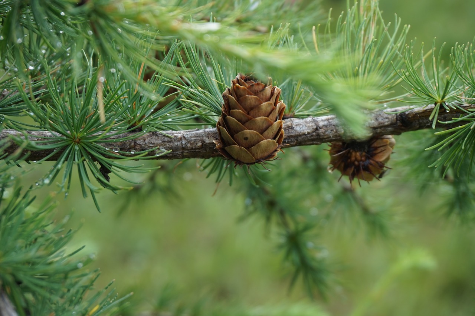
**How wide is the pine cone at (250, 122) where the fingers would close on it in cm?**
Approximately 2.7 centimeters.

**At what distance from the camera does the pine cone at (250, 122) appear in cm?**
Approximately 17.0 centimeters.

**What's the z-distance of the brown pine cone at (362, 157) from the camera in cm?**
Approximately 20.3 centimeters.

